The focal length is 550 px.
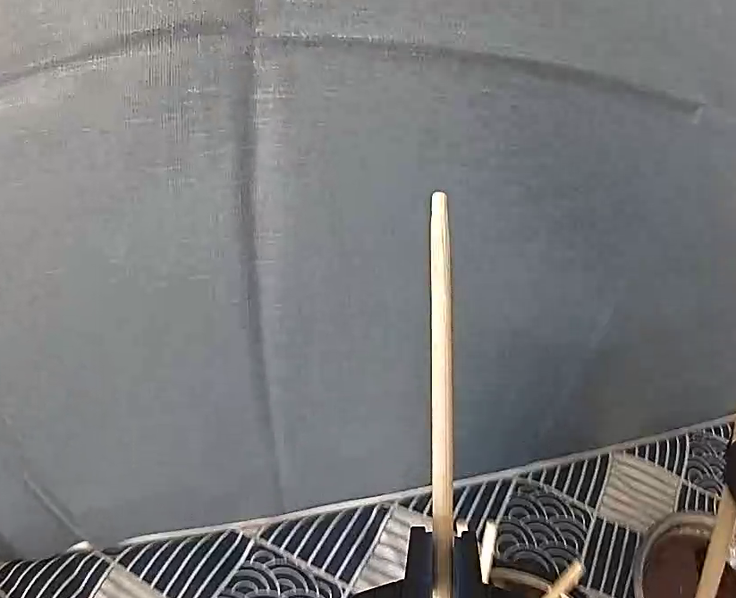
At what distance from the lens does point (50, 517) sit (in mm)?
290

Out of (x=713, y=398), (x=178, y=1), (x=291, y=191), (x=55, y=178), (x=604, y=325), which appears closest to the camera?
(x=178, y=1)

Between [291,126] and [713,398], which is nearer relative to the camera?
[291,126]

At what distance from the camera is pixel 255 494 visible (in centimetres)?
33.6

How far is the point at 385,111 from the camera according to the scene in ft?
0.644

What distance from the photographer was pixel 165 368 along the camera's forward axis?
0.246 meters

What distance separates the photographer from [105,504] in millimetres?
299

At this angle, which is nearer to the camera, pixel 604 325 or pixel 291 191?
pixel 291 191

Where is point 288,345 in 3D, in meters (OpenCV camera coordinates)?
(-0.038, 0.021, 0.259)

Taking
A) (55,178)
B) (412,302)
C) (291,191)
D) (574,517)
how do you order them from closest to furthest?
(55,178), (291,191), (412,302), (574,517)

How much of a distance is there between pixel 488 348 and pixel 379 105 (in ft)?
0.520

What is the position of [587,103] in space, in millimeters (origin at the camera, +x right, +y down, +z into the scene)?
(89, -87, 212)

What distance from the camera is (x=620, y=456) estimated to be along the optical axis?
434 mm

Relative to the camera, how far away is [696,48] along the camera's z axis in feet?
0.659

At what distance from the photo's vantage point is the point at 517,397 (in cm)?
34.2

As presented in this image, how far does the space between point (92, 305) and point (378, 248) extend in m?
0.124

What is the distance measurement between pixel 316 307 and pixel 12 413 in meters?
0.165

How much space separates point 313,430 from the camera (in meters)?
0.307

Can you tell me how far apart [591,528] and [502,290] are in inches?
9.45

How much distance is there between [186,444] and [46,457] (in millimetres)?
83

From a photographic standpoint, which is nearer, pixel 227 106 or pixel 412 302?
pixel 227 106

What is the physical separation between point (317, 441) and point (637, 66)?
0.261 metres

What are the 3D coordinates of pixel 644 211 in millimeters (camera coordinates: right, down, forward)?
(140, -51, 260)
